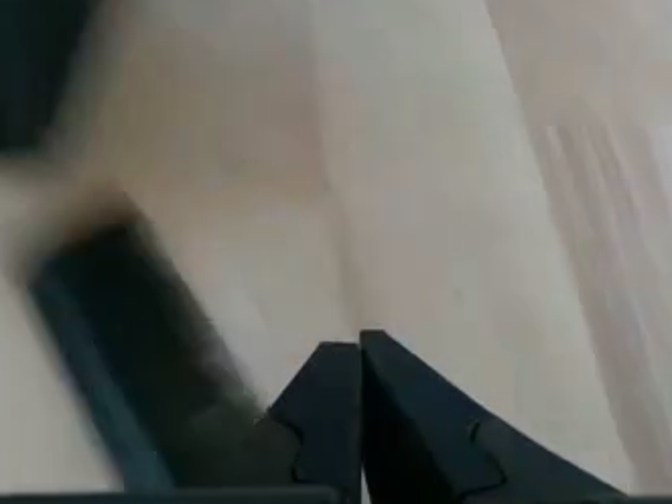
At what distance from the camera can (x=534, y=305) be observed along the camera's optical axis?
5.58 inches

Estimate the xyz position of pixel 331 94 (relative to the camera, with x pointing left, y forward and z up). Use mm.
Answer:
(1, 167, 40)

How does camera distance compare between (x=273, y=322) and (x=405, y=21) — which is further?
(x=405, y=21)

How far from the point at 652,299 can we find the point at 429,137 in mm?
61

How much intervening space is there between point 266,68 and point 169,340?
0.08 metres

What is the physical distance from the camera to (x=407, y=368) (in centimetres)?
9.1

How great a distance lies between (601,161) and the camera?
0.16m

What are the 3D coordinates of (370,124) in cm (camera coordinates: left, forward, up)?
(-0.8, 16.3, 3.1)

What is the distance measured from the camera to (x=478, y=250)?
5.81 inches

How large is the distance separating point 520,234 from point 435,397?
0.08 meters

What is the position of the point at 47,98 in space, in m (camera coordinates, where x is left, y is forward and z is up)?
(0.055, 0.121, 0.029)

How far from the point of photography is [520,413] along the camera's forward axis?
5.18 inches

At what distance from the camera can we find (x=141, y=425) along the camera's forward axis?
5.10 inches

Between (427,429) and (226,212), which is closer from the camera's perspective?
(427,429)

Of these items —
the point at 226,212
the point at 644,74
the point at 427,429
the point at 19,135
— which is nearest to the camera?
the point at 427,429

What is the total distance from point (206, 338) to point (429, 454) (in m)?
0.08

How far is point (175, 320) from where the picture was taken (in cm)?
13.9

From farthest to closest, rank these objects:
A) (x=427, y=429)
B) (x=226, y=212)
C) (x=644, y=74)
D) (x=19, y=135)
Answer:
(x=644, y=74) > (x=226, y=212) > (x=19, y=135) > (x=427, y=429)

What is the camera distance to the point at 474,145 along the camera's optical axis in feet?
0.53

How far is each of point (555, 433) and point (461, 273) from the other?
1.46 inches

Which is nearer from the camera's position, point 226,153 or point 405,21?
point 226,153

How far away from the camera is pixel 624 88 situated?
0.17 m
